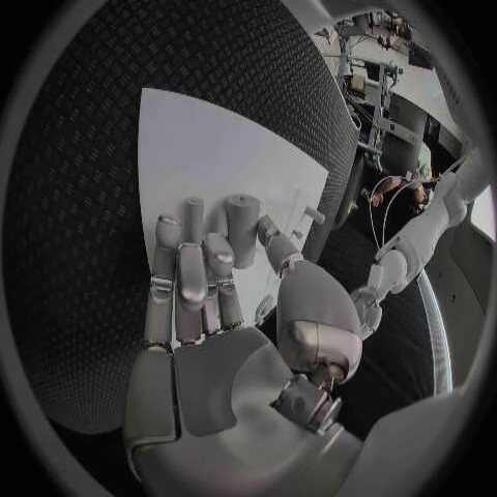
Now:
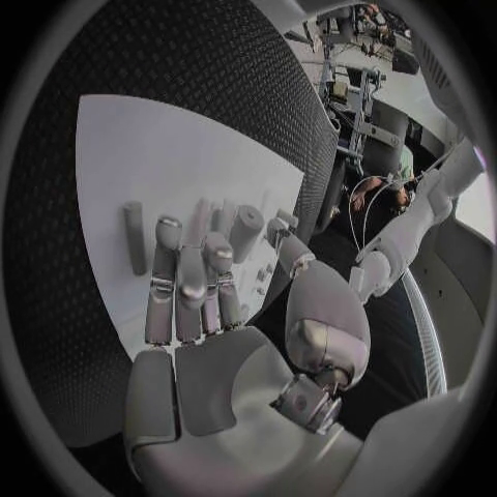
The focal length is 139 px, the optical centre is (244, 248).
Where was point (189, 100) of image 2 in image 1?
[236, 103]
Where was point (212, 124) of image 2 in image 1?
[256, 127]
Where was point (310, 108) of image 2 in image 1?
[333, 105]
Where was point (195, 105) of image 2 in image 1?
[240, 108]
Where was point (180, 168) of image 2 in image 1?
[228, 166]
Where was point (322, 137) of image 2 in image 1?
[344, 134]
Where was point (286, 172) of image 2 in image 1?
[313, 170]
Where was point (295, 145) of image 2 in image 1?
[321, 144]
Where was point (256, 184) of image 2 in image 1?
[288, 182]
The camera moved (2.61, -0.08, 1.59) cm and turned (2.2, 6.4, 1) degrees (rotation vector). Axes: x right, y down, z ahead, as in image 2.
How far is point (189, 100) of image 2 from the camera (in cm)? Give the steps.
Same point in image 1: (236, 103)
Lens distortion: too large to triangulate
Depth by eye: about 8.9 cm
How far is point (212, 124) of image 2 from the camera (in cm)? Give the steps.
Same point in image 1: (256, 127)
Lens distortion: too large to triangulate
Depth by eye: about 10.9 cm
